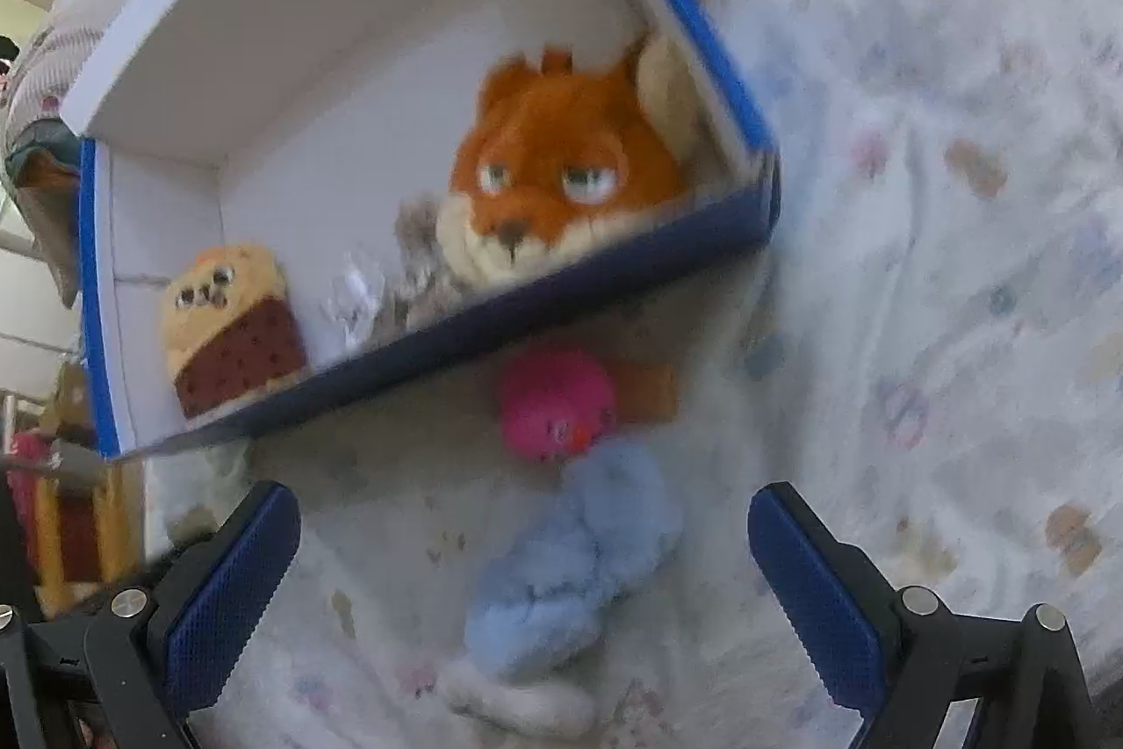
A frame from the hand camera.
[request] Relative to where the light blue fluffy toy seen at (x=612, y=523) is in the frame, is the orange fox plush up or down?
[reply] up
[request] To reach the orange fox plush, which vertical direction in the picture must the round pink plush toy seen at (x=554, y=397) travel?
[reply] up
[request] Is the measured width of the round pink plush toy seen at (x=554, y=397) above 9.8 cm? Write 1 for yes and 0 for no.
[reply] 0
